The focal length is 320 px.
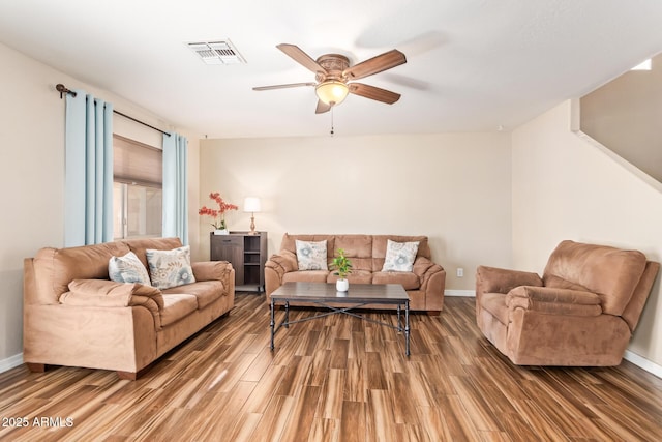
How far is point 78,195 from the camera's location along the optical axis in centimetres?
299

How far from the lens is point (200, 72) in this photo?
9.49ft

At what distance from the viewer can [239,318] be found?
3.81m

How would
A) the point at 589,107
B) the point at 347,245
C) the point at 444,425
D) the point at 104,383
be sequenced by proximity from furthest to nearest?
the point at 347,245 > the point at 589,107 > the point at 104,383 > the point at 444,425

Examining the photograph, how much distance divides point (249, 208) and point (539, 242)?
407cm

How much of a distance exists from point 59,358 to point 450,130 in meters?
5.13

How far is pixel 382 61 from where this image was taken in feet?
7.18

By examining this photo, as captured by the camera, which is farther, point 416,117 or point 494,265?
point 494,265

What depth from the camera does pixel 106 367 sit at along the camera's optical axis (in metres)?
2.34

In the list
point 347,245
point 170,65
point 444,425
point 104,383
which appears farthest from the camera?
point 347,245

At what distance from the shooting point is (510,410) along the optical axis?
200 cm

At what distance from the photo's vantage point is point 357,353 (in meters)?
2.81

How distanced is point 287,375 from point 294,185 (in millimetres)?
3363

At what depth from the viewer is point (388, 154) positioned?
5.12 meters

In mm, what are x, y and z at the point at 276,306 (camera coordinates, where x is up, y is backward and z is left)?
(-1162, -4336, 735)

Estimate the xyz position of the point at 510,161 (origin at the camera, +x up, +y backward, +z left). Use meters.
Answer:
(0.91, -4.94, -2.77)

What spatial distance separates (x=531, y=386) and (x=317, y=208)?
3657mm

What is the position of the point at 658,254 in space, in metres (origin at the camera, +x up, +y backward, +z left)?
(-0.26, -2.54, -2.59)

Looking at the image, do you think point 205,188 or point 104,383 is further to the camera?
point 205,188

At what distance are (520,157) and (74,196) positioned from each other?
5.43 m

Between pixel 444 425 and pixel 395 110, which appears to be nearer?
pixel 444 425

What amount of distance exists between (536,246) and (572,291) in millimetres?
1920

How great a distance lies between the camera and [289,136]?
5.18 m
